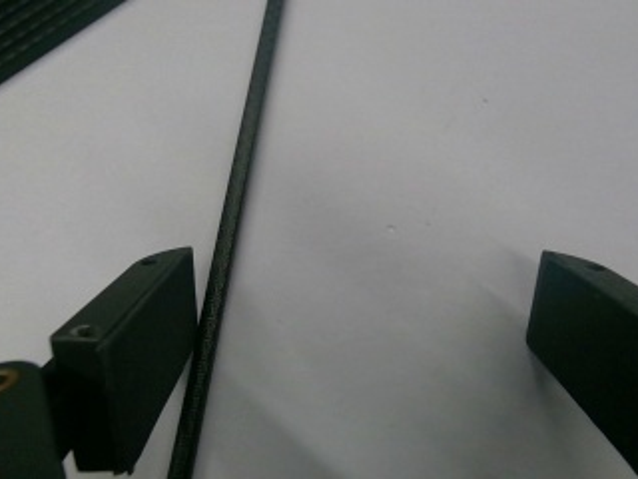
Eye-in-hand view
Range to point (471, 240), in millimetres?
114 mm
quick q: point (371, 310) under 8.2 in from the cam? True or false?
true
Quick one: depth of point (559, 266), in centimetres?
7.9 cm
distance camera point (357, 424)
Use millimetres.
96 mm
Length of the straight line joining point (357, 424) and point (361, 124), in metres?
0.082 m
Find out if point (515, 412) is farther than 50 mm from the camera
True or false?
true
